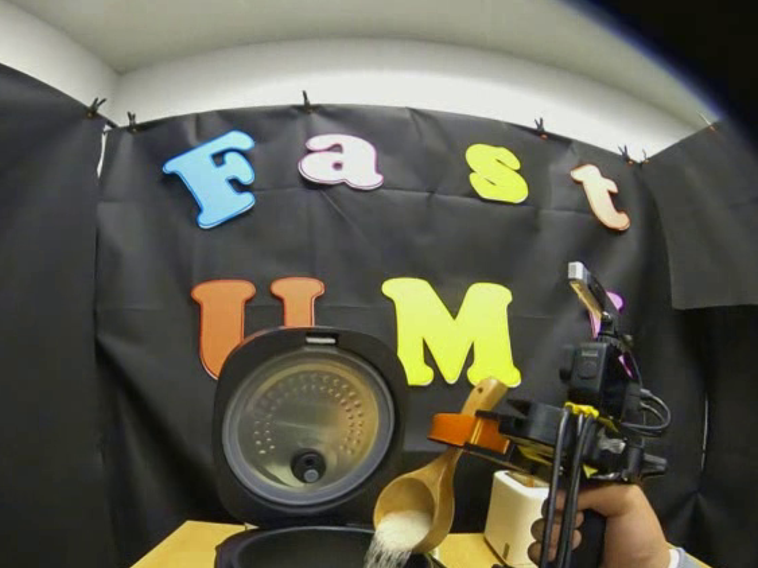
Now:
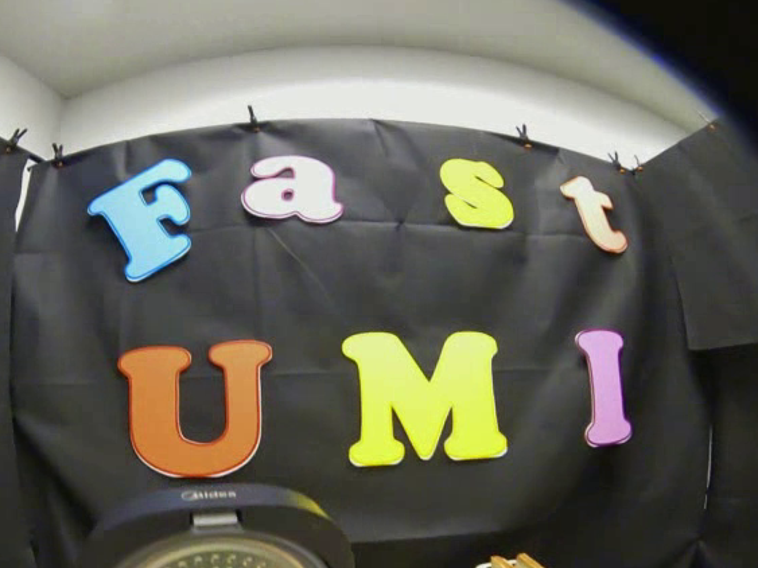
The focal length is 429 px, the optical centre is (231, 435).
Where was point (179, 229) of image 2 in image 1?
[245, 188]
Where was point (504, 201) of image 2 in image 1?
[520, 180]
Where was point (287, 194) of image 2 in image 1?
[337, 165]
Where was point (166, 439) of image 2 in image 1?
hidden
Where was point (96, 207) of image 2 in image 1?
[171, 167]
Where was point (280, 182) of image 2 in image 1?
[331, 155]
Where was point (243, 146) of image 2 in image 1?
[298, 123]
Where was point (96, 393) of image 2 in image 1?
[170, 317]
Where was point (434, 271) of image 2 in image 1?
[460, 233]
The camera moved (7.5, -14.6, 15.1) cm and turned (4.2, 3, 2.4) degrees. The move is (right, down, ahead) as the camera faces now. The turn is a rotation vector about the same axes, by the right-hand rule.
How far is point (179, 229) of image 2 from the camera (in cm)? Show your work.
Match in image 1: (245, 188)
Lens distortion: too large to triangulate
Estimated depth ~ 88.3 cm
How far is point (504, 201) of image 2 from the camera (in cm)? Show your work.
Match in image 1: (520, 180)
Lens distortion: too large to triangulate
Estimated depth ~ 76.2 cm
